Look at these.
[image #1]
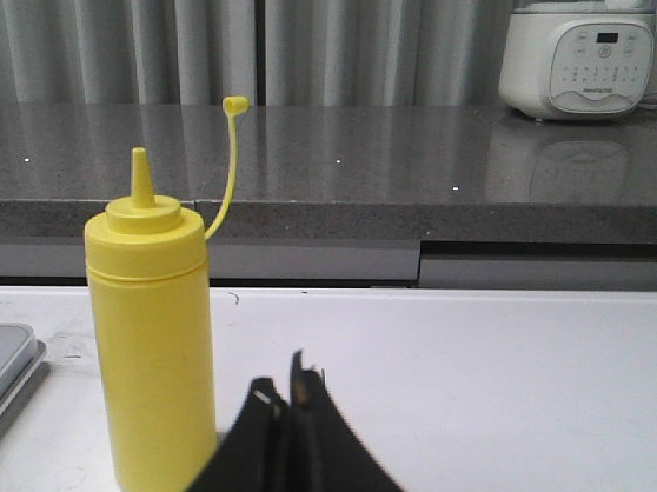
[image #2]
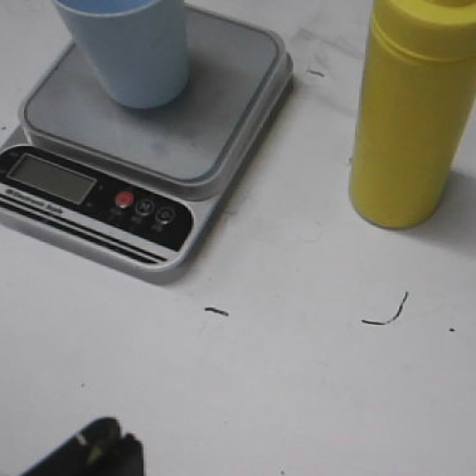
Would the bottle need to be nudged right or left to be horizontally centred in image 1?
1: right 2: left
1
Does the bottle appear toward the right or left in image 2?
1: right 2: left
1
